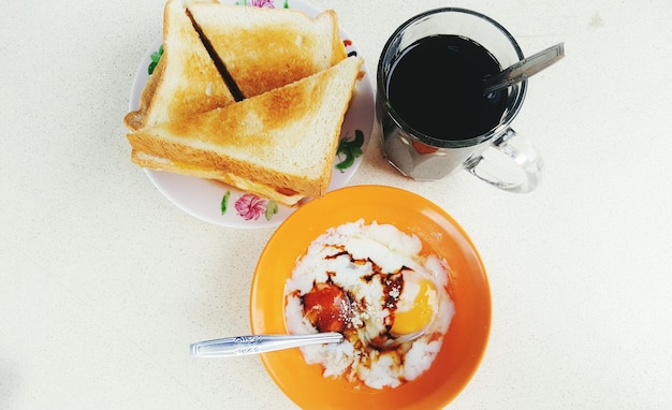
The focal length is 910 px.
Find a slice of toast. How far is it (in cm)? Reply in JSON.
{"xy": [260, 138], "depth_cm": 55.2}
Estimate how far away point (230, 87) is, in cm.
57.9
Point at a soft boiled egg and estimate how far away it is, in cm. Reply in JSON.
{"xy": [414, 304], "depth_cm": 55.9}
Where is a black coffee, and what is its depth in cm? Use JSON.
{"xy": [446, 88], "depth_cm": 51.1}
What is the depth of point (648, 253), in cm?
59.3
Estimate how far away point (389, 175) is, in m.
0.589
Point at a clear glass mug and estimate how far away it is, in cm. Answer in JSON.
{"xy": [472, 151], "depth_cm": 52.4}
